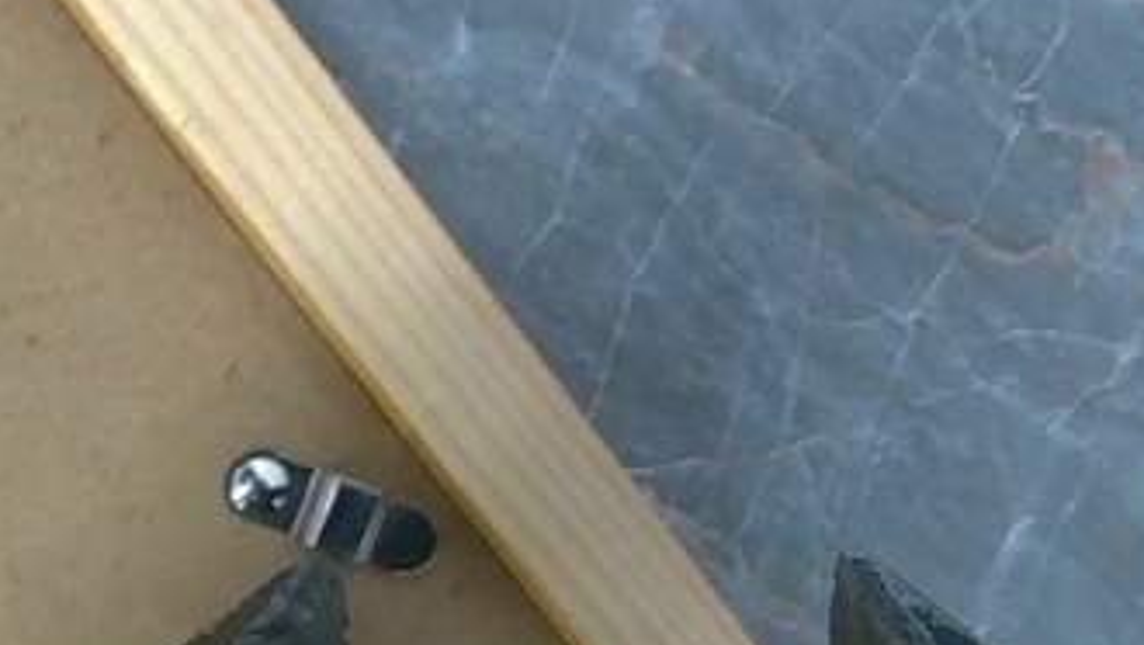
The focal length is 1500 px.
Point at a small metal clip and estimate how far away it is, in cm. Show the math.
Location: (331, 514)
Endpoints: (231, 472), (432, 556)
Span in the image = sqrt((432 - 231)^2 + (556 - 472)^2) = 218 px
Actual span: about 2.3 cm
Distance from the camera = focal length * actual span / span in the image = 1500 * 2.3 / 218 = 15.8 cm
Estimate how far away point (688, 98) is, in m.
0.179
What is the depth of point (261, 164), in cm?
14.5
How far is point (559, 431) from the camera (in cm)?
15.9
